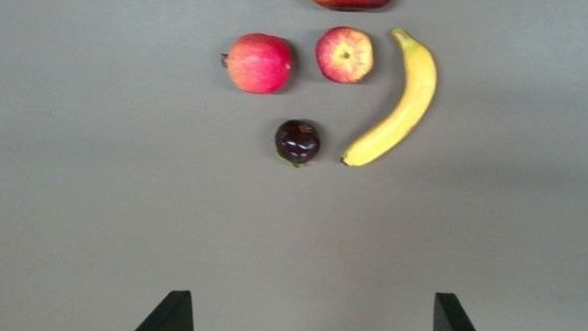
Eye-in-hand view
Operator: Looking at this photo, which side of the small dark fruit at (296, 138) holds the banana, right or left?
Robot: right
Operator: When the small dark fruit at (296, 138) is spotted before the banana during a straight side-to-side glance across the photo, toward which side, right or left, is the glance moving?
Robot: right
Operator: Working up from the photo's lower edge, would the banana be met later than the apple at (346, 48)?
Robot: no
